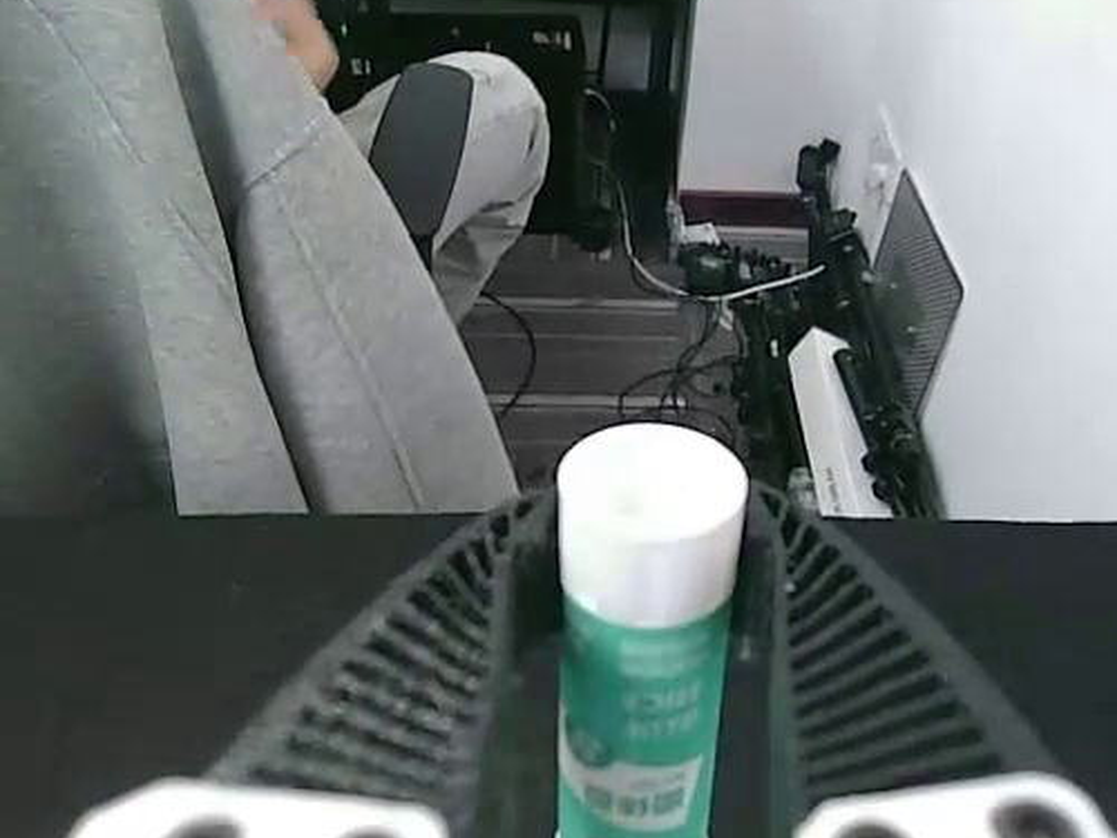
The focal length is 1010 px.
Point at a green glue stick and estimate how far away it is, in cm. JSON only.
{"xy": [653, 497], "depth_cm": 12.0}
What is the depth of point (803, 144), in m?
1.718
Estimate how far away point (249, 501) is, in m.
0.498
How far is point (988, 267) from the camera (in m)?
1.096
